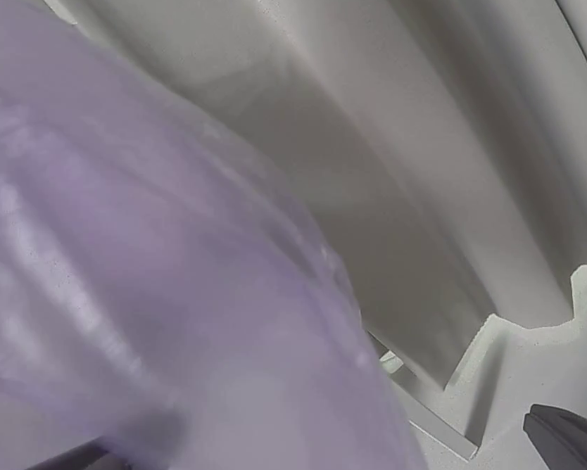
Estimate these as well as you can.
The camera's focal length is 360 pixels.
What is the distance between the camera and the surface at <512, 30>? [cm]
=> 25.0 cm
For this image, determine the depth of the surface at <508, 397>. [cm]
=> 43.0 cm
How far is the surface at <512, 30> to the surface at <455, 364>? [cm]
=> 46.2 cm
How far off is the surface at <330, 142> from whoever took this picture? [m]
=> 0.401 m
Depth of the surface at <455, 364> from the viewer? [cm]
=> 50.7 cm
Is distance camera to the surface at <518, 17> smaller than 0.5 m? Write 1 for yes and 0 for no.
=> 1
